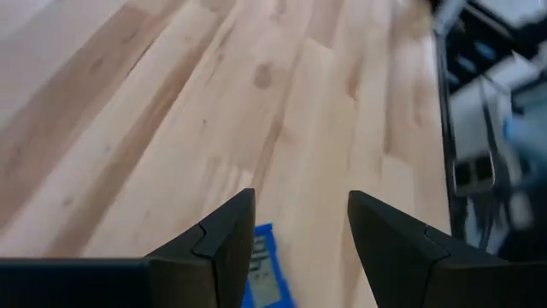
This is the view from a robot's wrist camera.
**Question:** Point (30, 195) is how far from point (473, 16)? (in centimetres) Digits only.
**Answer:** 76.3

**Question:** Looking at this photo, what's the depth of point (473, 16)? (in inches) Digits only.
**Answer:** 22.4

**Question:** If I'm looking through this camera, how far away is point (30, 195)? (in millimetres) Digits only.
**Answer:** 180

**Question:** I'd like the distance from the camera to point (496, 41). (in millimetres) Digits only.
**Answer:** 585

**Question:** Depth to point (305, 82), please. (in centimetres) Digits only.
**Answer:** 32.8

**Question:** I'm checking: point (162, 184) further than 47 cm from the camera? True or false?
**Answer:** false

